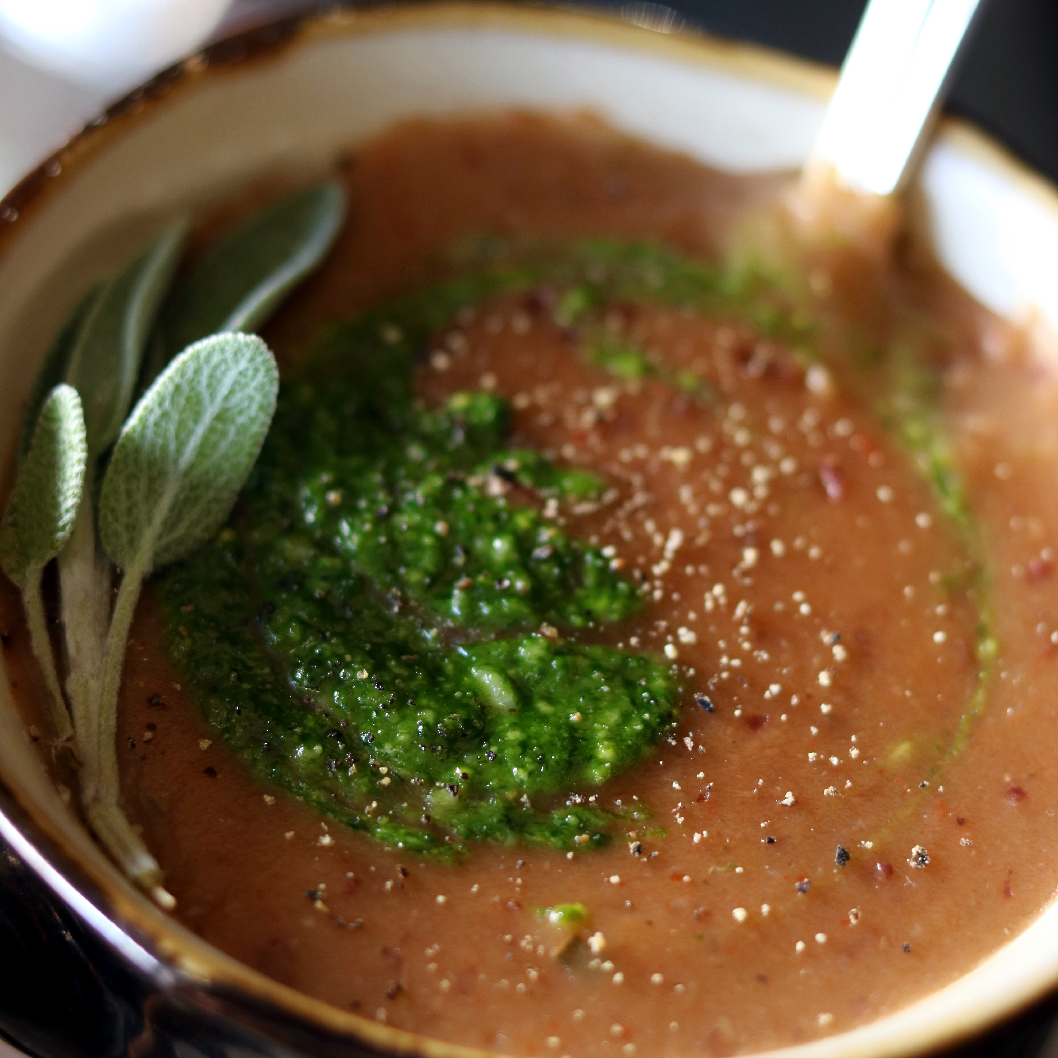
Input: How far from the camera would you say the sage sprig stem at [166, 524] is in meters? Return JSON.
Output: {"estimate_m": 0.16}
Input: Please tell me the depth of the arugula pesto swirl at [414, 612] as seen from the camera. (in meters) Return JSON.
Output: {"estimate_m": 0.17}
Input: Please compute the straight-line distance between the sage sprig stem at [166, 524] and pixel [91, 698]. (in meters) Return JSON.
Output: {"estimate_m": 0.02}
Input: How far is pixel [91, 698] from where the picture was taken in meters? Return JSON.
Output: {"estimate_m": 0.15}
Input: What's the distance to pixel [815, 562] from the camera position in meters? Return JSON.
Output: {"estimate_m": 0.18}
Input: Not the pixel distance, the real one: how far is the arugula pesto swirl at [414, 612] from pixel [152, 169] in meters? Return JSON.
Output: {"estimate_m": 0.06}
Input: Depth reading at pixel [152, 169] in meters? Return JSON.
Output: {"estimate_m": 0.18}
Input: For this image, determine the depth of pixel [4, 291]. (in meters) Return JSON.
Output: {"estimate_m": 0.17}
